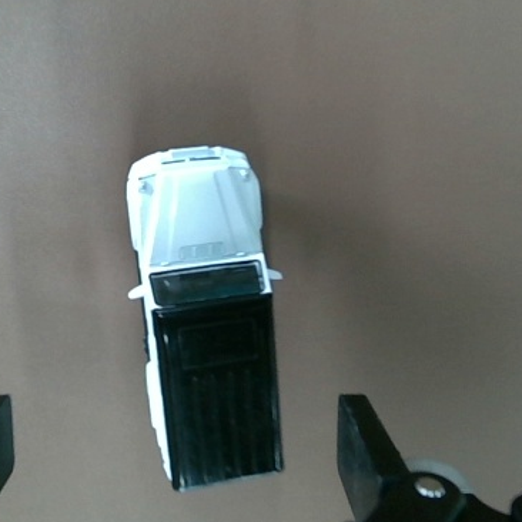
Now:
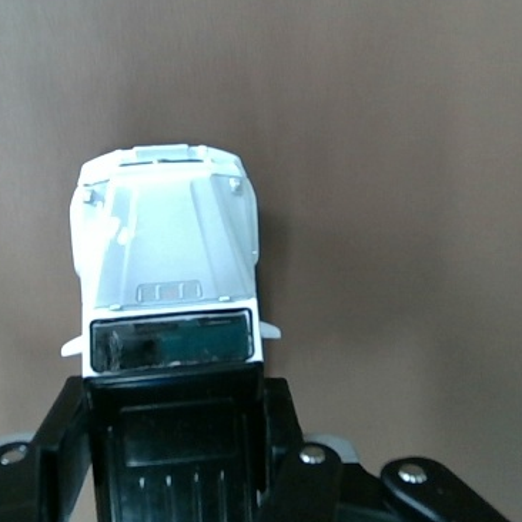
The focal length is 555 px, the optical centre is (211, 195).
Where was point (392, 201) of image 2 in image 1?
[350, 260]
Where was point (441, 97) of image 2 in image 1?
[381, 186]
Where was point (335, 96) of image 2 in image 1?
[308, 189]
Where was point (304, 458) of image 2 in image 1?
on the gripper
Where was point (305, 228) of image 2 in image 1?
[289, 282]
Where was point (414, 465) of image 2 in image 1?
on the gripper
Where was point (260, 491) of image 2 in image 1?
on the gripper
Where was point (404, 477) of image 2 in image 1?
on the gripper
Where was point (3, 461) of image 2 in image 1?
on the gripper
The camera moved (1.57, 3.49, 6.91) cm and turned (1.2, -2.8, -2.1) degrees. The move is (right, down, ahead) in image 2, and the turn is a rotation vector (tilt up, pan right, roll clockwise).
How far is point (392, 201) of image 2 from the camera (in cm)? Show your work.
Match in image 1: (350, 260)
Lens distortion: small
Corrected for the turn = (350, 260) rotated by (-1.2, 2.8, 2.1) degrees = (377, 278)
Parallax in y = 278 - 201 = 77 px
Pixels from centre = 278 - 195 = 83 px
Depth = (focal length * move down - pixels from centre * move ahead) / parallax = (555 * 3.49 - 83 * 6.91) / 77 = (1936.95 - 573.53) / 77 = 1363.42 / 77 = 17.7 cm
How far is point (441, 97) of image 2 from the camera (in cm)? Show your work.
Match in image 1: (381, 186)
Lens distortion: small
Corrected for the turn = (381, 186) rotated by (-1.2, 2.8, 2.1) degrees = (411, 204)
Parallax in y = 204 - 97 = 107 px
Pixels from centre = 204 - 195 = 9 px
Depth = (focal length * move down - pixels from centre * move ahead) / parallax = (555 * 3.49 - 9 * 6.91) / 107 = (1936.95 - 62.19) / 107 = 1874.76 / 107 = 17.5 cm
